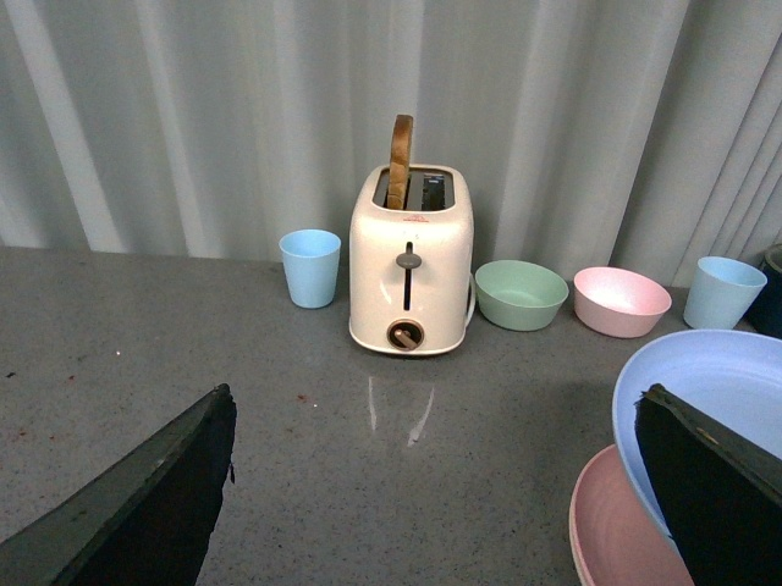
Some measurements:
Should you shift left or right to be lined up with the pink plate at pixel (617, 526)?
Right
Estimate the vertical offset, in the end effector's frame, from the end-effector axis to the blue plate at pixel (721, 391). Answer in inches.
Down 6.5 inches
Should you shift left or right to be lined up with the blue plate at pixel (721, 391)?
Right
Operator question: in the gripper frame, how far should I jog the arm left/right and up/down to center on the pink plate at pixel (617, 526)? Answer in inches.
Right 6.6 inches, down 10.7 inches
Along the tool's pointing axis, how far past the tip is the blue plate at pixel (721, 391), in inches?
7.6 inches
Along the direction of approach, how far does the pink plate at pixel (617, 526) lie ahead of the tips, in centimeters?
16.0 centimeters
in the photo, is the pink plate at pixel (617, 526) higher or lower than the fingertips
Lower
